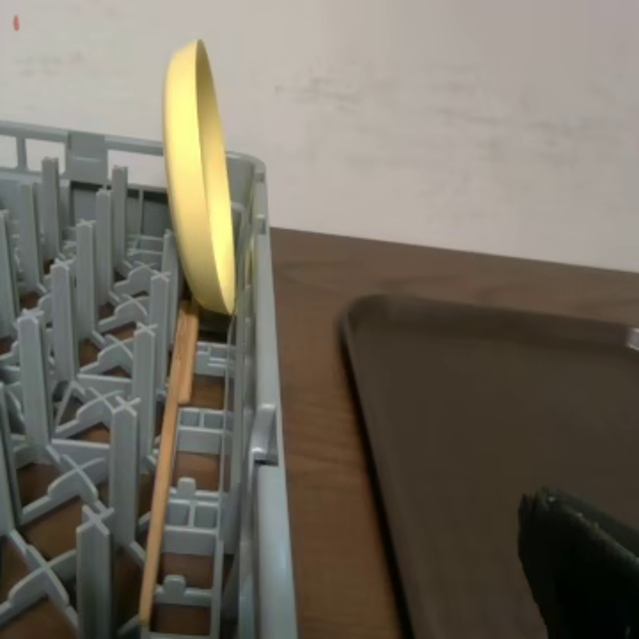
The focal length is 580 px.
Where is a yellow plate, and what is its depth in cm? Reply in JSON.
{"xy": [194, 130], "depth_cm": 31.5}
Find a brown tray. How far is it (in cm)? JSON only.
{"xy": [520, 402], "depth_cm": 41.3}
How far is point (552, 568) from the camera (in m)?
0.082
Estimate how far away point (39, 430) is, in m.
0.292
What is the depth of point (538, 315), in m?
0.503
